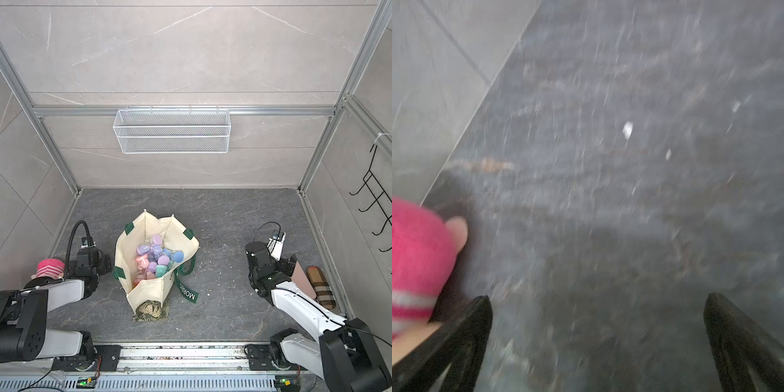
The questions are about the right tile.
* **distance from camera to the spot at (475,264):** 6.8 inches
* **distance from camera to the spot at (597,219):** 6.0 inches
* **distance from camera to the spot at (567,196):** 6.5 inches
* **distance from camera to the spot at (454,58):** 9.5 inches
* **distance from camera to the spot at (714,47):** 6.6 inches
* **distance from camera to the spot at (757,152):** 5.1 inches
